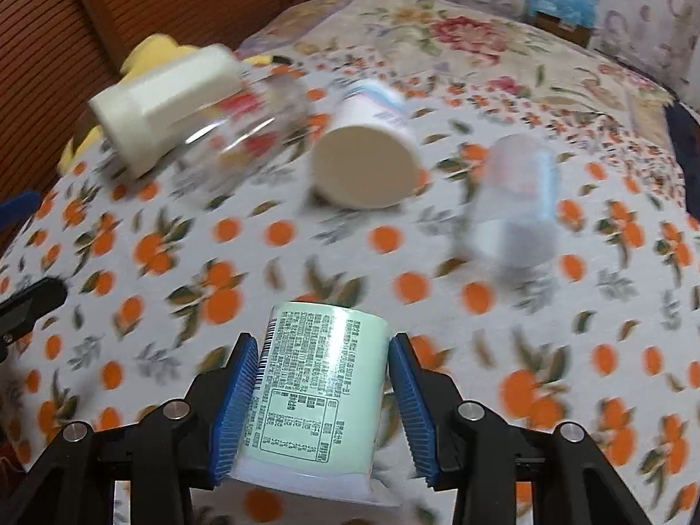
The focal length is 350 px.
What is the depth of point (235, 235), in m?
0.249
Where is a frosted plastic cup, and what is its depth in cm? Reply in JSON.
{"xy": [513, 230], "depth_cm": 16.7}
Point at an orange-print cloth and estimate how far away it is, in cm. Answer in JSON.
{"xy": [611, 341], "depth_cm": 16.8}
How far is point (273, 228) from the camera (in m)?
0.247
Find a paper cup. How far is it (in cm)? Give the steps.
Location: (364, 161)
Edge pixels: (313, 147), (416, 142)
Span in the image = √((416 - 313)² + (147 - 142)²) = 103 px
Actual span ≈ 6.2 cm
Depth = focal length · actual span / span in the image = 350 · 6.2 / 103 = 21.1 cm
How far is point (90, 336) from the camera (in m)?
0.221
